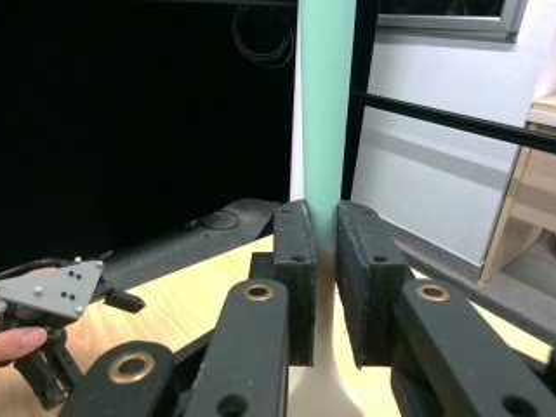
distance camera the handle at pixel (325, 105)
Report lengths in cm. Tell me briefly. Close to 8.3cm.
How much distance separates the camera from the spot at (16, 332) (cm)? Answer in a sentence. The depth is 31.2cm.
If you measured straight from the handle at pixel (325, 105) to the spot at (25, 370) with a ruler, what would you get (cm)? Tell me briefly. Somewhere around 36.8cm.
